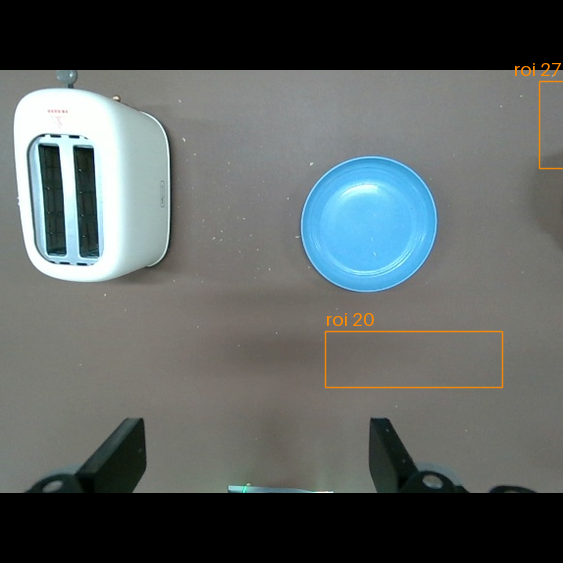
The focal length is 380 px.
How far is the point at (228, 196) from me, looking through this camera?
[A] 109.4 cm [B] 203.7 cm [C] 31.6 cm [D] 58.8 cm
[D]

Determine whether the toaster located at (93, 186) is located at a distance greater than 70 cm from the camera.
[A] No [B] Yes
[A]

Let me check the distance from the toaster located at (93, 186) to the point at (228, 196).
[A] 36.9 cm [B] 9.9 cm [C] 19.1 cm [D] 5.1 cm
[C]

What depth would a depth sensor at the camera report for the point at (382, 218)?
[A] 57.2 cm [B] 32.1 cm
[A]

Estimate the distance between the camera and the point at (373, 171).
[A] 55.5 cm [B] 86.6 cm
[A]

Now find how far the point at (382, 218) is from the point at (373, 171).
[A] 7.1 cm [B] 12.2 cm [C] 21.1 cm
[A]

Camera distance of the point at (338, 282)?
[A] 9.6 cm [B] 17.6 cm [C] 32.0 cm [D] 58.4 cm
[D]

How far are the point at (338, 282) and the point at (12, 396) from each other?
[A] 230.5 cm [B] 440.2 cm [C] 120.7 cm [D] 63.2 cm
[D]

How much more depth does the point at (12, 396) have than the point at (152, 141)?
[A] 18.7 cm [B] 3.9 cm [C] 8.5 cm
[A]

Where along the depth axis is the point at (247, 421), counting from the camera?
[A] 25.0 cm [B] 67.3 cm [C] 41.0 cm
[B]

